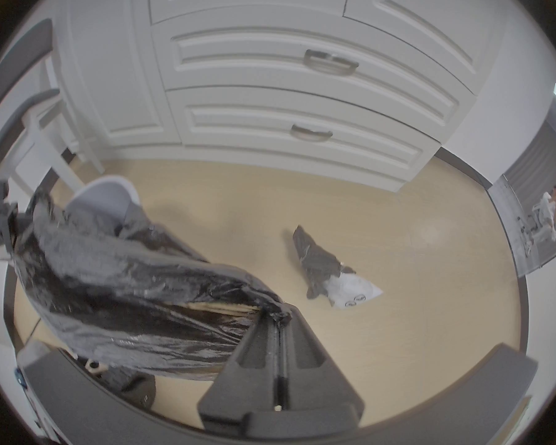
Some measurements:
How far is the spot at pixel (307, 251) away from the spot at pixel (359, 146) (cm)? Digits only.
34.2
Find the distance between the spot at pixel (160, 98) and the camera. Answer in cm. Digits only.
30.5
The spot at pixel (213, 200) to the spot at pixel (160, 98), how far (cm)? Digits only.
33.5
Which is at a greater distance from the camera, the spot at pixel (359, 146) or the spot at pixel (307, 251)?
spot at pixel (359, 146)
Nearer to camera: the spot at pixel (342, 277), or the spot at pixel (213, 200)?
spot at pixel (342, 277)
How much distance separates the camera from the spot at pixel (131, 179) (cm)? Digits only.
46.1
Straight-line distance, the spot at pixel (241, 83) to the spot at pixel (131, 179) (cm)? Digits only.
52.8
